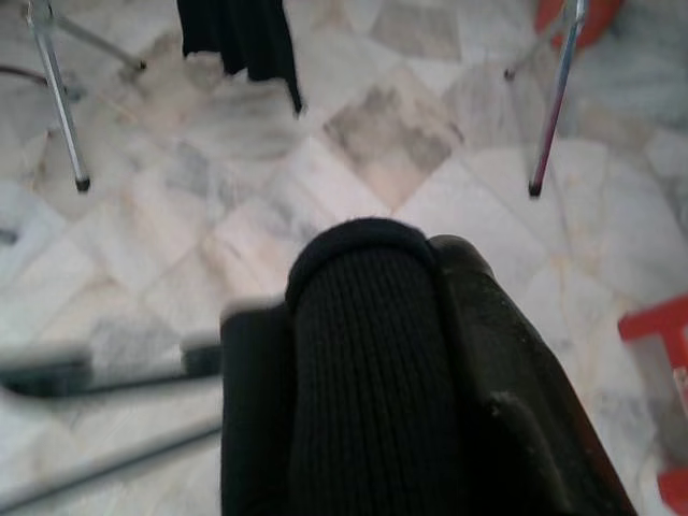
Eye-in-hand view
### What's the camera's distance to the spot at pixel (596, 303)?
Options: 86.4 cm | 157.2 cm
86.4 cm

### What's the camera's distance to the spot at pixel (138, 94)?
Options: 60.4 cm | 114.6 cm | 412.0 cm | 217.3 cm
114.6 cm

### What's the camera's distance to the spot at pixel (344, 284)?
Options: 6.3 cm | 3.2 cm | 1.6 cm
6.3 cm

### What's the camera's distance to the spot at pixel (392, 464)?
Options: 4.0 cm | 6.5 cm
6.5 cm

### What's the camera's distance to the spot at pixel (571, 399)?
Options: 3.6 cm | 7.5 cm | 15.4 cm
7.5 cm

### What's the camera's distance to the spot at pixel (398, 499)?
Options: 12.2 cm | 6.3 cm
6.3 cm

